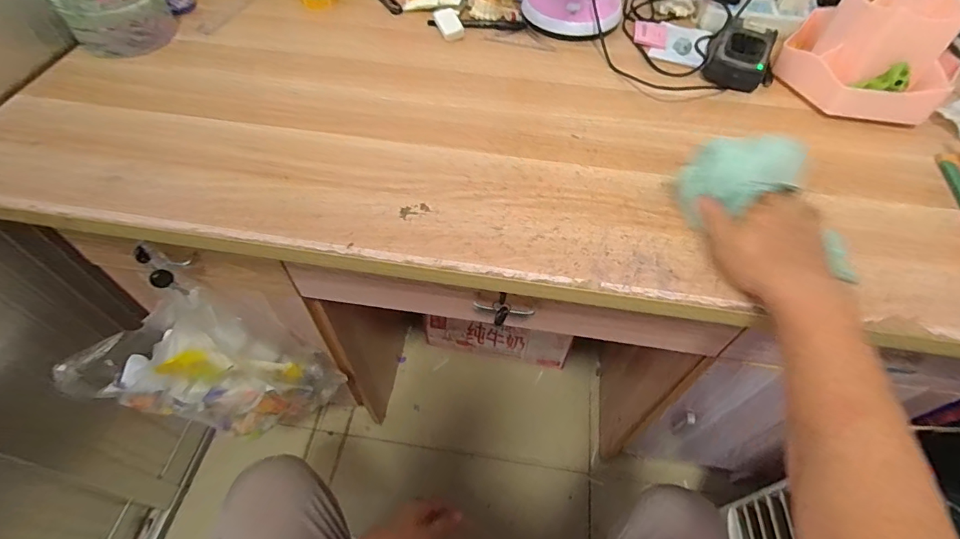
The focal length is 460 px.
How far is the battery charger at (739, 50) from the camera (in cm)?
58.6
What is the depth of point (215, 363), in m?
0.584
